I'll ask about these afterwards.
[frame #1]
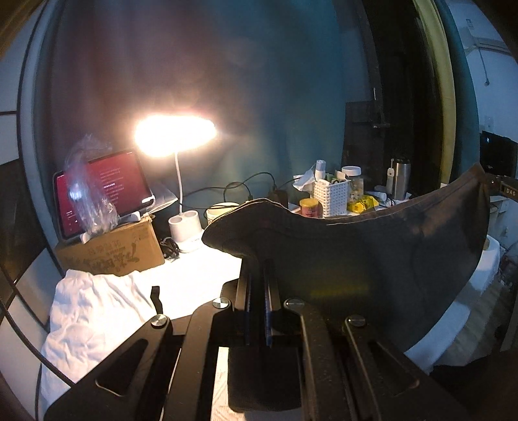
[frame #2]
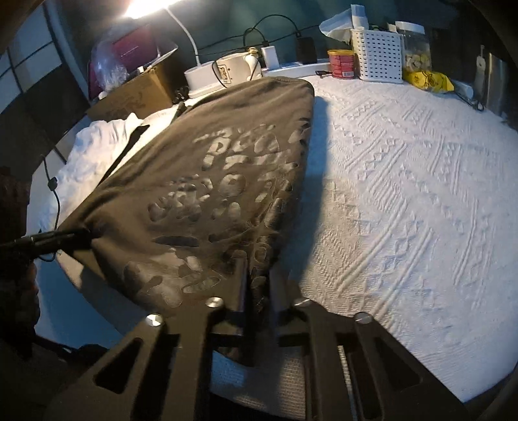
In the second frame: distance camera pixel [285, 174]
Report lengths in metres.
0.148 m, roughly.
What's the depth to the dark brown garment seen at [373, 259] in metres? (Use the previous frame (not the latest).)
The camera is 0.121 m from the dark brown garment seen at [373, 259].
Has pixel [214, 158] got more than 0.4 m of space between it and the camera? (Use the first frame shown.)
yes
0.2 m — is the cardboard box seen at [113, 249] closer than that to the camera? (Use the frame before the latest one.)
no
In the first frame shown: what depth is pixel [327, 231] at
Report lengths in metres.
It's roughly 0.120 m from the lens.
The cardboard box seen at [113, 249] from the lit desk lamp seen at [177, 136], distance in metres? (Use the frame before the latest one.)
The distance is about 0.281 m.
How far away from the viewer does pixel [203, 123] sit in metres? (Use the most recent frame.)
The camera is 0.223 m from pixel [203, 123].
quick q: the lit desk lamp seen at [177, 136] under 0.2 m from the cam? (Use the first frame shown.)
no
